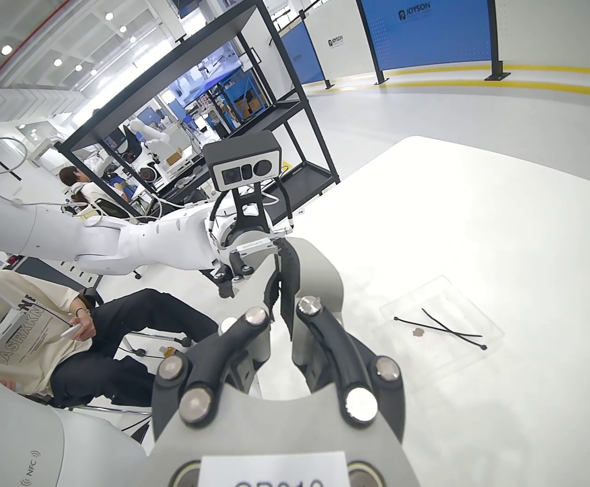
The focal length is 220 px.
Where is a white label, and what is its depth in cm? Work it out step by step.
Position in the image: (312, 469)
Endpoints: (200, 469), (347, 469)
Apparent span = 347 − 200 = 147 px
True span ≈ 3.4 cm
Distance from the camera = focal length × true span ÷ apparent span = 220 × 3.4 ÷ 147 = 5.1 cm
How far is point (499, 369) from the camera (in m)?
0.225
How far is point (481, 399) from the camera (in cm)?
21.8
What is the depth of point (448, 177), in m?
0.422
